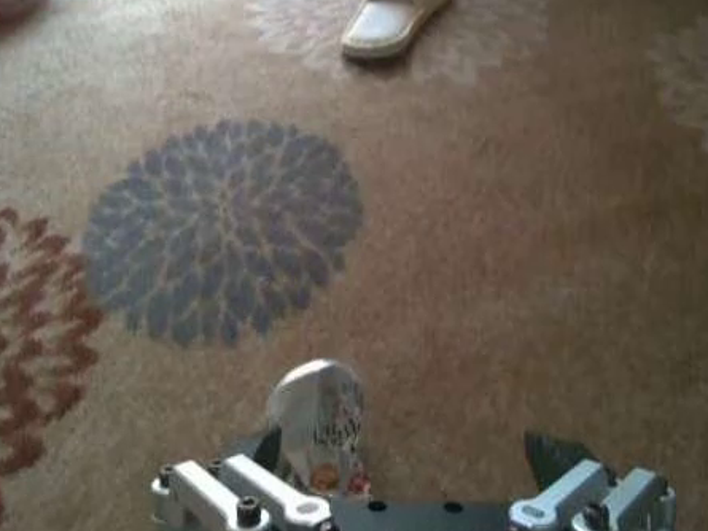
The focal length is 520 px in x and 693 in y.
Operator: Tell me which of pixel (24, 317) and pixel (396, 488) is more distant from the lens.
Robot: pixel (24, 317)
Operator: Order pixel (513, 450) and pixel (645, 196) by distance to the camera: which is closest?
Robot: pixel (513, 450)
Operator: How far off is pixel (702, 512) from whoever took this picture, in cm? Number only.
Robot: 28.3
Operator: Compare pixel (665, 72) with pixel (381, 277): which one is closer to the camera?
Robot: pixel (381, 277)
Operator: how far apart pixel (513, 450) and pixel (381, 277)
(Unit: cm) Number only.
Robot: 14.7
